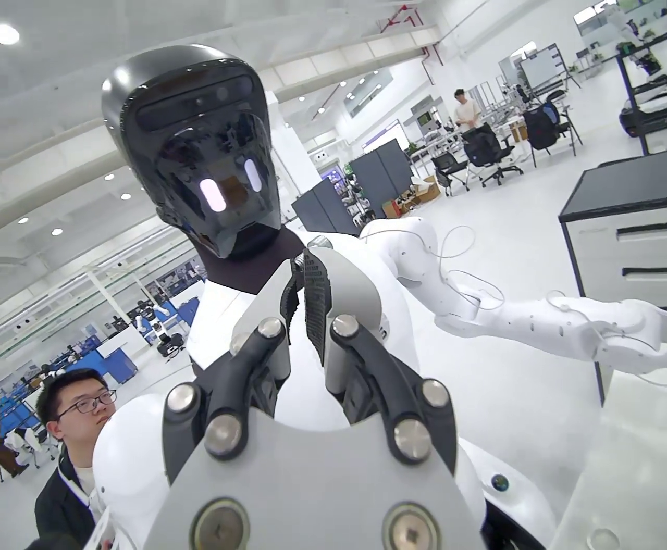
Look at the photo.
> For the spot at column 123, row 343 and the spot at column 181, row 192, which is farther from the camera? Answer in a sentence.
The spot at column 123, row 343, it's more distant.
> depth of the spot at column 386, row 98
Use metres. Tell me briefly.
Roughly 6.40 metres from the viewpoint.
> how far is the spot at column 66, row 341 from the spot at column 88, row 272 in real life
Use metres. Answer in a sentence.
They're about 1.57 metres apart.
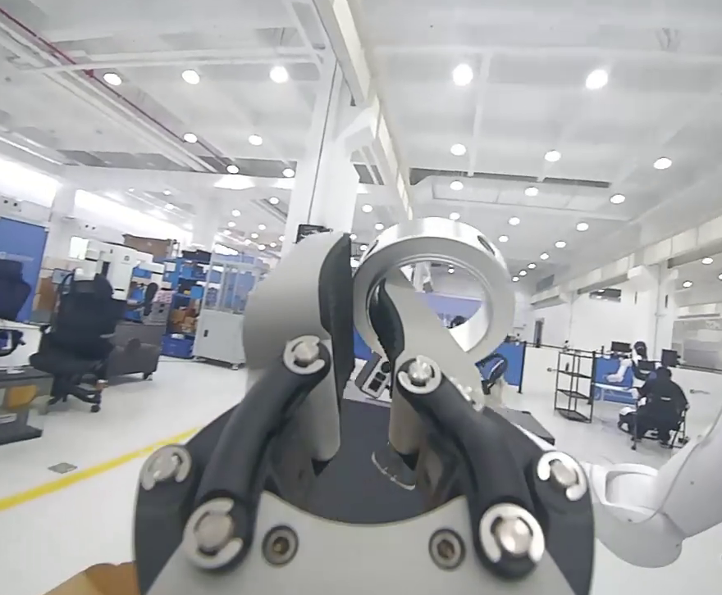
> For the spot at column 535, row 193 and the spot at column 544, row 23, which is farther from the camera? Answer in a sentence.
The spot at column 535, row 193, it's more distant.
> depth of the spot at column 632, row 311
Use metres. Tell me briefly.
Roughly 7.13 metres from the viewpoint.
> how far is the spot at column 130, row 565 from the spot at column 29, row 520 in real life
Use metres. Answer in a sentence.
They're about 1.75 metres apart.
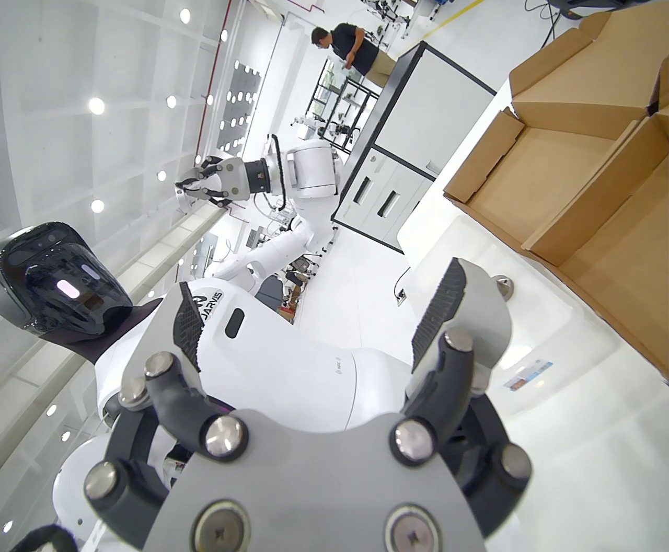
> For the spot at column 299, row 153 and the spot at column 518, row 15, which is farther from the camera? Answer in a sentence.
The spot at column 518, row 15, it's more distant.
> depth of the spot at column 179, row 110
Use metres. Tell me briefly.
Roughly 5.43 metres from the viewpoint.
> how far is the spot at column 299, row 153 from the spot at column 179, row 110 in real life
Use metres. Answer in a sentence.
They're about 6.72 metres apart.
